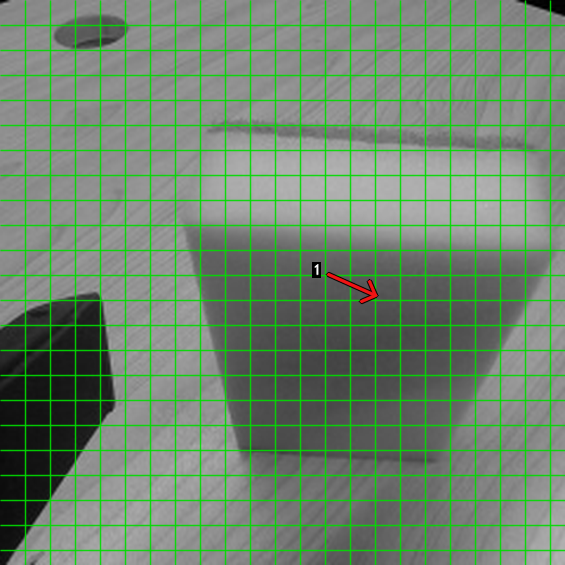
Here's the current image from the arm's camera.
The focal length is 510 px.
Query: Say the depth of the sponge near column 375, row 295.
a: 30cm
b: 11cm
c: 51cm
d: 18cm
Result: b
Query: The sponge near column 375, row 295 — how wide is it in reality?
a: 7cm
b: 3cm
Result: a
